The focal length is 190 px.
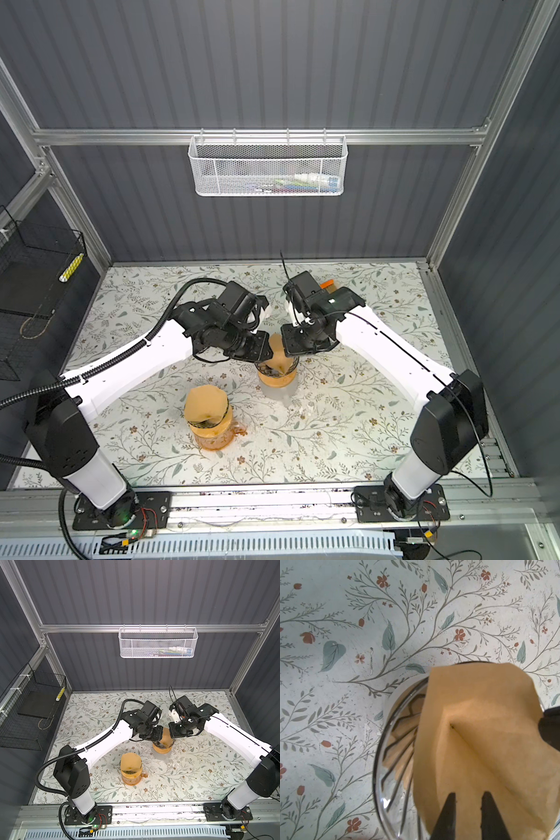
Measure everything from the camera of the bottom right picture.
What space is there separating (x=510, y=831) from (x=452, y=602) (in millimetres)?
242

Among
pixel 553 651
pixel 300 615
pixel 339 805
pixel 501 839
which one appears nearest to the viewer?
pixel 501 839

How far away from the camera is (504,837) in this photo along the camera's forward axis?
0.207 feet

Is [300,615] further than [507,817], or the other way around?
[300,615]

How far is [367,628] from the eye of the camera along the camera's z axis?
0.24 meters

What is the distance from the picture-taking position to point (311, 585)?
0.23 meters

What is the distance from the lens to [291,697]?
234mm

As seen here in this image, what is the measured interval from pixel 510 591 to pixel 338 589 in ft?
0.74

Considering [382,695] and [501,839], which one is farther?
[382,695]

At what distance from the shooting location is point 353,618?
236 mm

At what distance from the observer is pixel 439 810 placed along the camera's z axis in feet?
0.32

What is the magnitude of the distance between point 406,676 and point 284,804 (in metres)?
0.17

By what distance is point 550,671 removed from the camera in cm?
28.6

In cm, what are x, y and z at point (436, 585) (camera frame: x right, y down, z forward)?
(2.2, -13.6, 24.6)

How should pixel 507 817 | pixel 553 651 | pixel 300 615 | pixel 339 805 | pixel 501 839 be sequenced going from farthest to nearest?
pixel 553 651 > pixel 339 805 > pixel 300 615 > pixel 507 817 > pixel 501 839

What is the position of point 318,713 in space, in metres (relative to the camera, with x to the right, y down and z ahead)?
(-0.101, 0.013, 0.239)

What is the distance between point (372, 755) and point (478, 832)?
0.17 meters

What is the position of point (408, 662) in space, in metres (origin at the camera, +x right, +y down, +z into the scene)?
(-0.011, -0.044, 0.249)

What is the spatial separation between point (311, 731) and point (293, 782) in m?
0.05

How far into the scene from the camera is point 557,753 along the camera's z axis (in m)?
0.10

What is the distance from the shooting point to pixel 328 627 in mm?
234

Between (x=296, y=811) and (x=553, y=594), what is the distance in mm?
440

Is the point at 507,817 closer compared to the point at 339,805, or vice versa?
the point at 507,817
